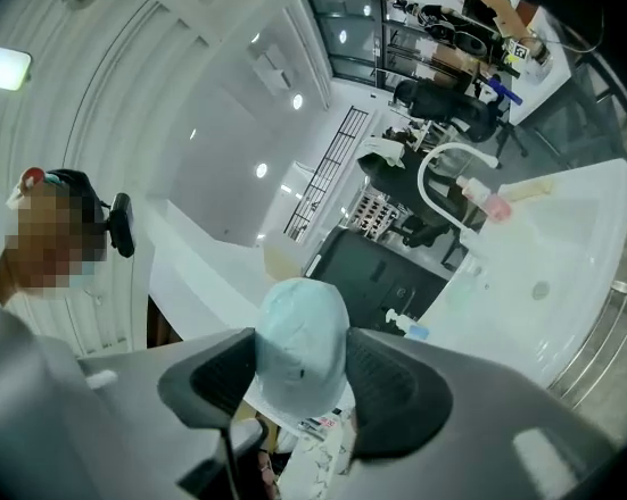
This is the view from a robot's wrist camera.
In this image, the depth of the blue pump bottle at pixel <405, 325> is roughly 0.53 meters.
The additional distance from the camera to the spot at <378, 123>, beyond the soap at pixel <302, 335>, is 5.05 meters.
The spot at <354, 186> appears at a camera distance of 5.68 meters.
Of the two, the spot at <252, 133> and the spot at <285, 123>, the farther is the spot at <285, 123>.
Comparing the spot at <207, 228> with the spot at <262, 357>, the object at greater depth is the spot at <207, 228>.
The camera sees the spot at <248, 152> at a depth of 4.54 meters.
